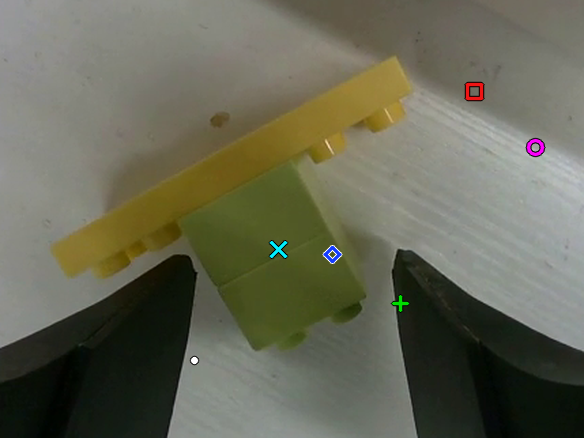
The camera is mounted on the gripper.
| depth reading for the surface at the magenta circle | 150 mm |
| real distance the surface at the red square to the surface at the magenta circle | 24 mm |
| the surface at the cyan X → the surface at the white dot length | 62 mm |
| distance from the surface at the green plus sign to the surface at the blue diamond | 23 mm |
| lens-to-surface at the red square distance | 148 mm |
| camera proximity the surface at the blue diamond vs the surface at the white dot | the surface at the blue diamond |
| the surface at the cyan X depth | 130 mm |
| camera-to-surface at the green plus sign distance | 137 mm |
